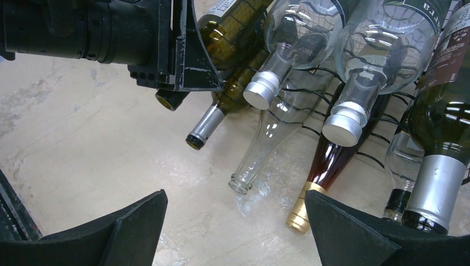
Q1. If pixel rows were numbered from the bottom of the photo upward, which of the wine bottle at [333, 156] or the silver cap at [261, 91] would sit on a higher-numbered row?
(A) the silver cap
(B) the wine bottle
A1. A

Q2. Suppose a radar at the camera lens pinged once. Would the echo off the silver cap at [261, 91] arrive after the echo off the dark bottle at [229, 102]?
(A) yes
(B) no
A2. B

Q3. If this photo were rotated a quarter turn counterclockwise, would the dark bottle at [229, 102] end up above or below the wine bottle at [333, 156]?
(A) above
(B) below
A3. B

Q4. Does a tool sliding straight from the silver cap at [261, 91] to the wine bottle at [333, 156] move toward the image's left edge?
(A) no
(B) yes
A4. A

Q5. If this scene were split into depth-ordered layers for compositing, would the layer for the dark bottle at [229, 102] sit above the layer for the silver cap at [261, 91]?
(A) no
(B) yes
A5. A

